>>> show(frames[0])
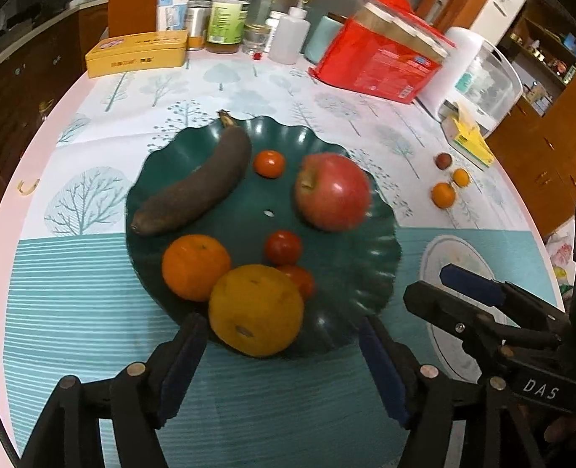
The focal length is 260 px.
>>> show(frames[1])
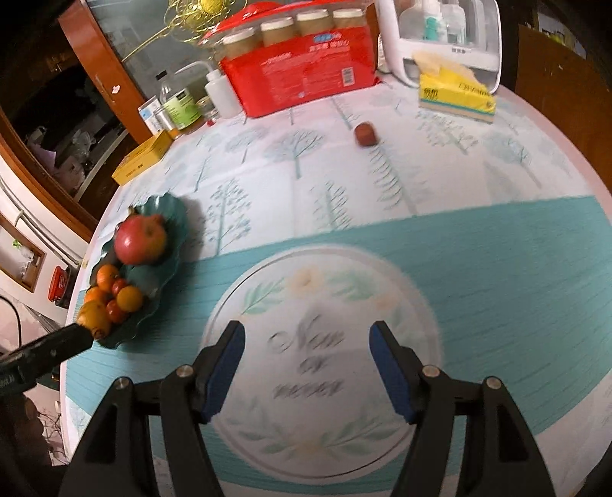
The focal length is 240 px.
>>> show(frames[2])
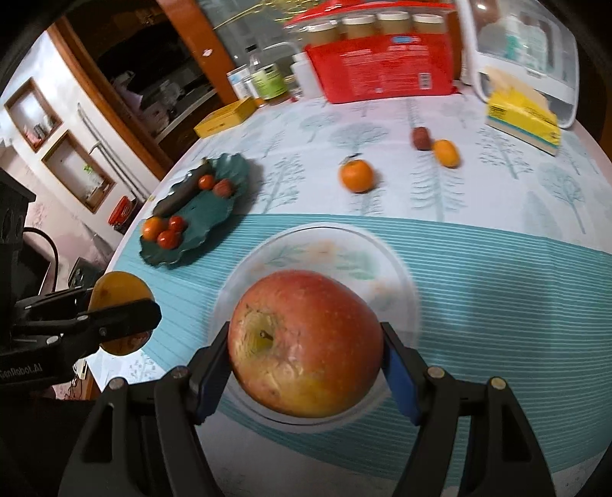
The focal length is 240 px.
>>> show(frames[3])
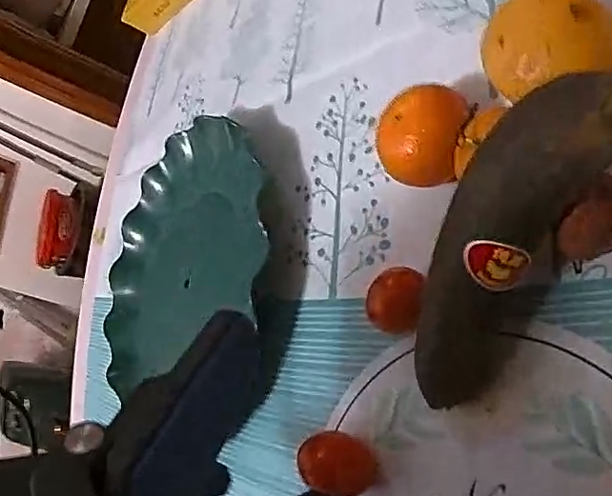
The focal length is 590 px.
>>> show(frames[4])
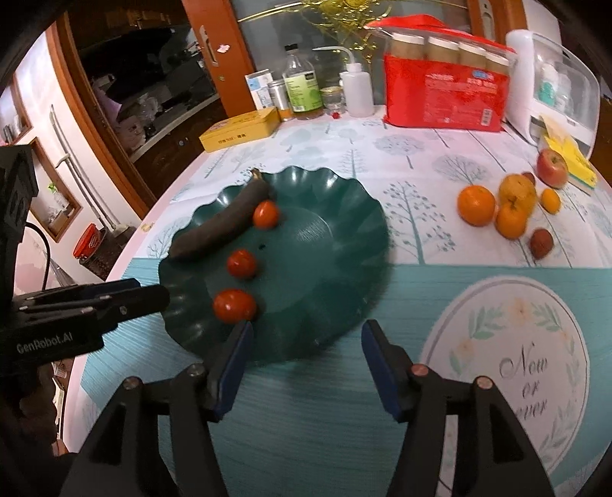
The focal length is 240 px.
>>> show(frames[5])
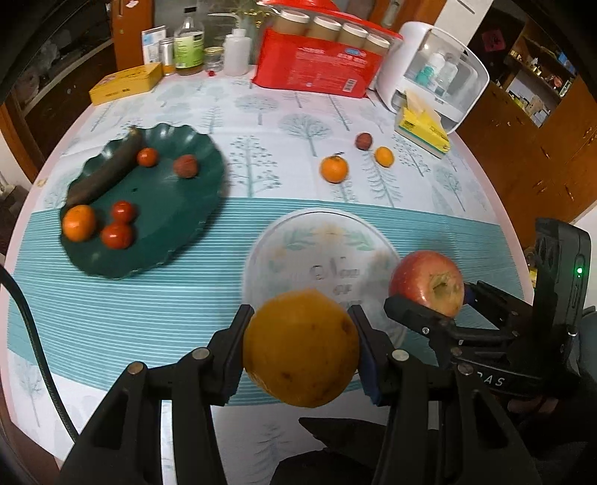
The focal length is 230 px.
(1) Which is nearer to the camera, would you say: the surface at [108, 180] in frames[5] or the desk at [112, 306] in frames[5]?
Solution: The desk at [112, 306] in frames[5].
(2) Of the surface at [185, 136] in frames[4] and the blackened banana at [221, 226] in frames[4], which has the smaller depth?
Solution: The blackened banana at [221, 226] in frames[4].
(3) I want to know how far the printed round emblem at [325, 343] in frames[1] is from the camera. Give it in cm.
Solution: About 17.0 cm.
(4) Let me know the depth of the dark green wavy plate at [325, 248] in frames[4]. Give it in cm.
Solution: About 21.8 cm.
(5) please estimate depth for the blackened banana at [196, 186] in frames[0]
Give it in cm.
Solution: About 18.8 cm.
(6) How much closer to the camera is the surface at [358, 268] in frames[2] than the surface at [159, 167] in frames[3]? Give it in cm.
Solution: 26.3 cm.
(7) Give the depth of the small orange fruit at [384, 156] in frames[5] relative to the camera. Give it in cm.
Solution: About 33.9 cm.
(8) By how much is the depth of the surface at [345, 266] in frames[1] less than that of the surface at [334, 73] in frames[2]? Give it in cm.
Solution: 13.9 cm.
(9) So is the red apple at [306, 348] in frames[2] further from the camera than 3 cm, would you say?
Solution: Yes.
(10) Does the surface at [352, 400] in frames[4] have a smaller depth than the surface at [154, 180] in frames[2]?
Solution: Yes.
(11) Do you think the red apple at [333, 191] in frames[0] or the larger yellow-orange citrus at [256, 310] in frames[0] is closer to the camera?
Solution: The larger yellow-orange citrus.
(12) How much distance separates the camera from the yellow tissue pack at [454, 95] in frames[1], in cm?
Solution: About 24.1 cm.
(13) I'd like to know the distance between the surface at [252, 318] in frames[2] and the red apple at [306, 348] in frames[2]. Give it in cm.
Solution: About 2.7 cm.
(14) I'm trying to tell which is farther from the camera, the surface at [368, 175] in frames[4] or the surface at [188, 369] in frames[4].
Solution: The surface at [368, 175] in frames[4].
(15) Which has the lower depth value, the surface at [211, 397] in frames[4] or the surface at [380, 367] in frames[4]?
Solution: The surface at [211, 397] in frames[4].
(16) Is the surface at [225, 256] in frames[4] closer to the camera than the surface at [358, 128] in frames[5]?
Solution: Yes.
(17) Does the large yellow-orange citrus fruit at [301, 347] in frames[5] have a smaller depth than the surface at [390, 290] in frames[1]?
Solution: Yes.
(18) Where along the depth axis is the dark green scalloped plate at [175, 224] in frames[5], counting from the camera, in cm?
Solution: About 22.3 cm.
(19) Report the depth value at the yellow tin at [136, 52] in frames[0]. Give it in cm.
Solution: About 29.4 cm.
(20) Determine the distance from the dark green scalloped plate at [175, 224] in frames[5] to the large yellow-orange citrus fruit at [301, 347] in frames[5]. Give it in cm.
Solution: About 20.7 cm.
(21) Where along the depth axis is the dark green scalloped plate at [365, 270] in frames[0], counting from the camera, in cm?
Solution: About 21.8 cm.
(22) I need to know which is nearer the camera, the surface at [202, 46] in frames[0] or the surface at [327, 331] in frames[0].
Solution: The surface at [327, 331] in frames[0].
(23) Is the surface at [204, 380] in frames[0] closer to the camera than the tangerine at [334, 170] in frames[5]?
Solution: Yes.
